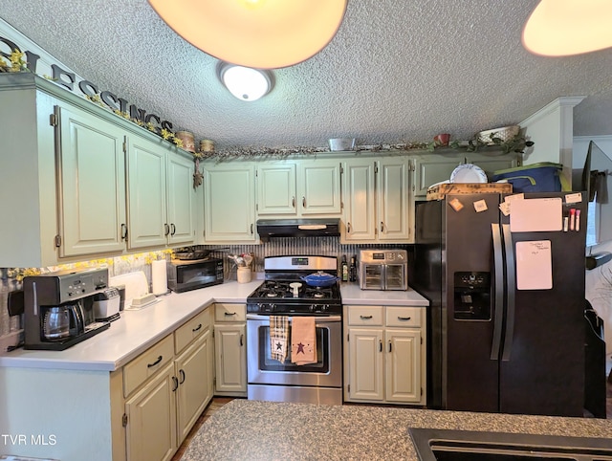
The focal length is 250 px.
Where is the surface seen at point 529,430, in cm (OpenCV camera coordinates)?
(60, 54, 66)

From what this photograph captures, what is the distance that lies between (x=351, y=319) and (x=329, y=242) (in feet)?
3.01

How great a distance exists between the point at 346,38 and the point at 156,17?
2.82 ft

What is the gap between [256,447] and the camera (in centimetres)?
61

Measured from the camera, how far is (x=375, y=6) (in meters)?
1.02

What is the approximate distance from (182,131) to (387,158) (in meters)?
1.93

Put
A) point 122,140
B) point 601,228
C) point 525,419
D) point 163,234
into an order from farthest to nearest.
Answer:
1. point 601,228
2. point 163,234
3. point 122,140
4. point 525,419

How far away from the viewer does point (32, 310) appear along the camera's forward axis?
1.21 m

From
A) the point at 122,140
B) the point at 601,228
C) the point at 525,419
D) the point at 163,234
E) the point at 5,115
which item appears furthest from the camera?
the point at 601,228

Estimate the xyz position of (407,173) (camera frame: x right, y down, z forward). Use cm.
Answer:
(98, -55, 237)

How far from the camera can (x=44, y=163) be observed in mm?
1143

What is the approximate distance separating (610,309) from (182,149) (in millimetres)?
4290

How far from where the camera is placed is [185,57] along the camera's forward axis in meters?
1.28

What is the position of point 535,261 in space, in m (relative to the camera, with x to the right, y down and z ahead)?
(1.48, 0.20, 1.59)

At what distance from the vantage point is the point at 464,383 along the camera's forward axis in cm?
169

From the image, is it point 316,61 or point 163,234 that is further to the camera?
point 163,234

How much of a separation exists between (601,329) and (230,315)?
9.99ft

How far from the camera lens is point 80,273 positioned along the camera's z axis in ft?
4.32

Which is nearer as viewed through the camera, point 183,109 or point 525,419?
point 525,419

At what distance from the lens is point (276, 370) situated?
2023mm

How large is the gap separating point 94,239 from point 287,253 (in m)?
1.69

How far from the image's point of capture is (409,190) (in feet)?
7.78

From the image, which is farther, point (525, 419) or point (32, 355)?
point (32, 355)
